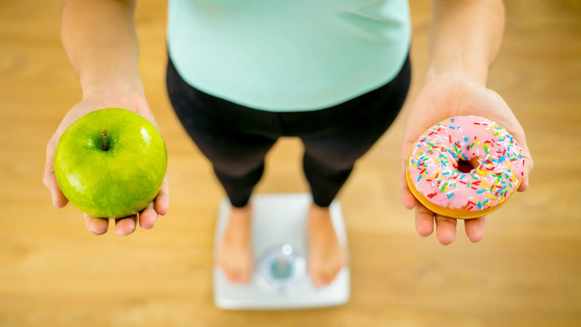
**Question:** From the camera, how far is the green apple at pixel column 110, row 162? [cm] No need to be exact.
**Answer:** 46 centimetres

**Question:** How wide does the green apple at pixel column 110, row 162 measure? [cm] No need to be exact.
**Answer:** 8 centimetres

